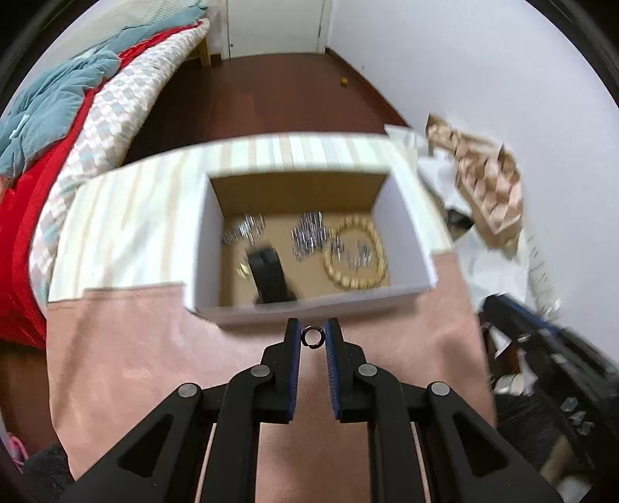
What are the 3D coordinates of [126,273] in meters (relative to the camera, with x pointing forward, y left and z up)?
(0.207, 0.207, -0.012)

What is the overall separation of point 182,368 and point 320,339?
0.15 metres

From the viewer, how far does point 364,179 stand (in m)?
0.22

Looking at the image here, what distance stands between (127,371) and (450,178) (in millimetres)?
900

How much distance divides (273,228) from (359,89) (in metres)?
1.58

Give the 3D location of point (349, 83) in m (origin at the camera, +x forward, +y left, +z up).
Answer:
(1.299, -0.268, 1.255)

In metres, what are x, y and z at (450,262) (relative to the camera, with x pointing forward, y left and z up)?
(0.259, -0.172, 0.000)

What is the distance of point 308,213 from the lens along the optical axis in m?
0.26

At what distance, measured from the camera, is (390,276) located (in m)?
0.24

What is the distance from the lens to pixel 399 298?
0.18 metres

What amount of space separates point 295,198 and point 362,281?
0.11 meters

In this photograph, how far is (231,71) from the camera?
1285 mm

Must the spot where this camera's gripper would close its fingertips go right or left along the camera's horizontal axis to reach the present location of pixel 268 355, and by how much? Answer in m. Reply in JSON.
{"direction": "left", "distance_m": 0.018}

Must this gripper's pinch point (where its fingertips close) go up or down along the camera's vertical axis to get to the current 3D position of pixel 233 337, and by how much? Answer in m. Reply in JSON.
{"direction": "down", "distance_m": 0.034}

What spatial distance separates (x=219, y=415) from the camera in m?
0.06

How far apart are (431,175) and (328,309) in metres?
0.66

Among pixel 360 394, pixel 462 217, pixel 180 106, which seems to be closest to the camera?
pixel 360 394

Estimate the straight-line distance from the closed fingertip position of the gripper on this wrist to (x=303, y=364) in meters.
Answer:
0.09

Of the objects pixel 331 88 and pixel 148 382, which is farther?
pixel 331 88

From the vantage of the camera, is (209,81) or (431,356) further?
(209,81)

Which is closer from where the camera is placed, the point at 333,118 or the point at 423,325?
the point at 423,325

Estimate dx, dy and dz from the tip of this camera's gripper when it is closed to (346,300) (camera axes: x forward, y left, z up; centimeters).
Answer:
(2.7, -2.4, 1.0)

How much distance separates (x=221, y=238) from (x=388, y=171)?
18.2 centimetres

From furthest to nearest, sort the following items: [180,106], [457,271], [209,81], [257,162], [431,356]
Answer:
[209,81]
[180,106]
[257,162]
[457,271]
[431,356]

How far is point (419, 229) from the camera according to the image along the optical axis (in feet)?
0.60

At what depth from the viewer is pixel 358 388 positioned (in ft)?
0.24

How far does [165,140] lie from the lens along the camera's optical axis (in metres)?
0.91
